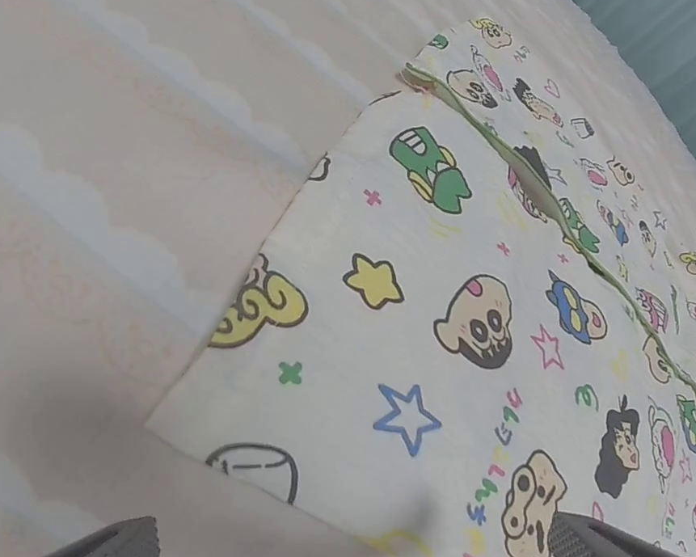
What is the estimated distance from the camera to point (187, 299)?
0.379 feet

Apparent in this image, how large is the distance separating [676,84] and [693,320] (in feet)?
4.592

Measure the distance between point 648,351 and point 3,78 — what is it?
380mm

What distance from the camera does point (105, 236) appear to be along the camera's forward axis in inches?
4.36

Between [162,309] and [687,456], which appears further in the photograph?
[687,456]

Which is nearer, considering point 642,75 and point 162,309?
point 162,309

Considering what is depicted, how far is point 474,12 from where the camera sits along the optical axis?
397 mm

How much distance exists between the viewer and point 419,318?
155 mm

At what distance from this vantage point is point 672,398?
9.89 inches

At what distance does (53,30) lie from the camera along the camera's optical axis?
13.2 centimetres

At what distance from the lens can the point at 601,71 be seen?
0.654 meters

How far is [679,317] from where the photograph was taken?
336 millimetres

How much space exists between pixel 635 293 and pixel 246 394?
1.012 feet

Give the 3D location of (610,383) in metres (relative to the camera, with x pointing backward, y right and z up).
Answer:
(-0.209, 0.151, -0.058)

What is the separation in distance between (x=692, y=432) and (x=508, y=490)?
0.239 meters

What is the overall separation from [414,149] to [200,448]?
159 mm

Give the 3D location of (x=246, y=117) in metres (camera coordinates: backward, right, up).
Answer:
(-0.160, -0.040, 0.064)

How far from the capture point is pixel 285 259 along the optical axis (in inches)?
5.40

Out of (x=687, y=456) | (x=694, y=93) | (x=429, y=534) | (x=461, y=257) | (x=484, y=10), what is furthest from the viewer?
(x=694, y=93)

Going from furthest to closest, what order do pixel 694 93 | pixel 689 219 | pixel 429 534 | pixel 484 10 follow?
1. pixel 694 93
2. pixel 689 219
3. pixel 484 10
4. pixel 429 534

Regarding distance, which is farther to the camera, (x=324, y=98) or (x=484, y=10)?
(x=484, y=10)

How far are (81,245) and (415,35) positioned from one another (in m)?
0.275

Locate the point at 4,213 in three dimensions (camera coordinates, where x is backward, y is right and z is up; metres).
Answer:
(-0.098, -0.097, 0.021)
